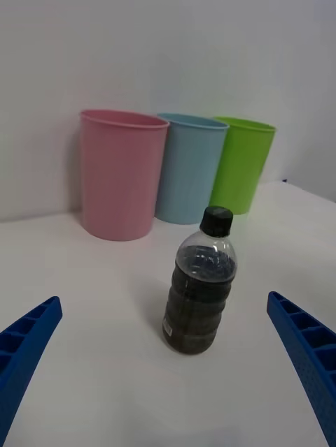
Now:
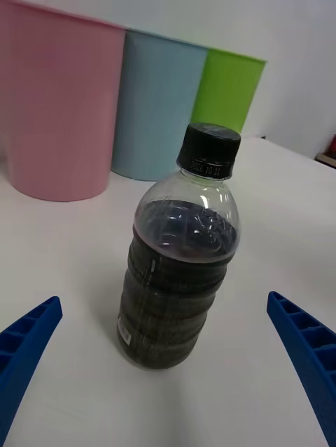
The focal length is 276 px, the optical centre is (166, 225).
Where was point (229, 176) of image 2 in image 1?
[228, 234]
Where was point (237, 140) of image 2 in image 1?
[231, 217]
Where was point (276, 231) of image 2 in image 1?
[285, 265]
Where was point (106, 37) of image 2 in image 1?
[156, 134]
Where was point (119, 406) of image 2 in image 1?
[165, 372]
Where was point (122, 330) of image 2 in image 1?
[166, 327]
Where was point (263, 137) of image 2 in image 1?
[284, 180]
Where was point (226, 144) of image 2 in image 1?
[225, 220]
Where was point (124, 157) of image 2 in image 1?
[164, 206]
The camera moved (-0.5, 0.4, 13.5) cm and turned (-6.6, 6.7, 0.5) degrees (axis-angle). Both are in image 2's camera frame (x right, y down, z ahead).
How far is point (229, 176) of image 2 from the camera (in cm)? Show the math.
Same point in image 1: (228, 234)
Lens distortion: small
Without the rotation = (228, 234) rotated by (6.6, -6.7, -0.5) degrees = (195, 202)
Parallax in x = 195 - 229 = -34 px
Pixels from centre = 195 - 166 = 29 px
Depth = (focal length × move right - pixels from centre × move ahead) / parallax = (276 × (-0.5) - 29 × 13.5) / (-34) = (-138 - 391.5) / (-34) = -529.5 / (-34) = 15.6 cm
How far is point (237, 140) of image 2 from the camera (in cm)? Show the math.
Same point in image 1: (231, 217)
Lens distortion: small
Without the rotation = (231, 217) rotated by (6.6, -6.7, -0.5) degrees = (198, 185)
Parallax in y = 185 - 140 = 45 px
Pixels from centre = 185 - 225 = -40 px
Depth = (focal length × move down - pixels from centre × move ahead) / parallax = (276 × 0.4 - (-40) × 13.5) / 45 = (110.4 - (-540)) / 45 = 650.4 / 45 = 14.5 cm
